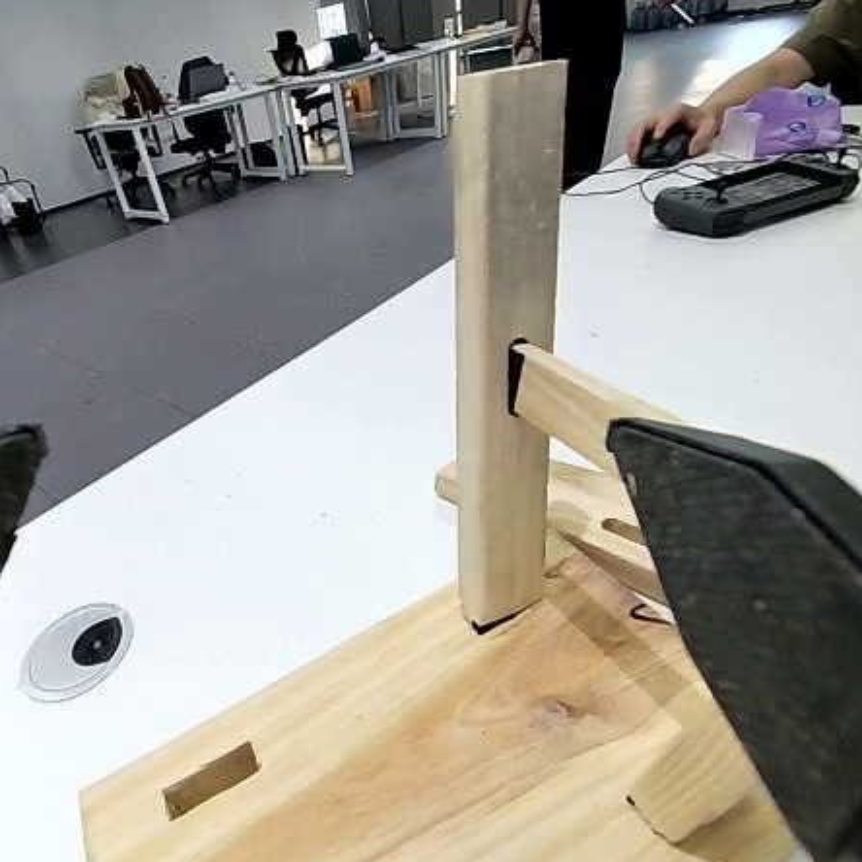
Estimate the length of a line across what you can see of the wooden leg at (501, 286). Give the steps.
Physical size ≈ 21.1 cm
Edge pixels: (488, 624), (511, 67)
Size in pixels = √((511 - 488)² + (624 - 67)²) = 557 px
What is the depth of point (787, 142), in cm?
82.0
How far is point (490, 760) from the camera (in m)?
0.217
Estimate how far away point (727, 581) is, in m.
0.070
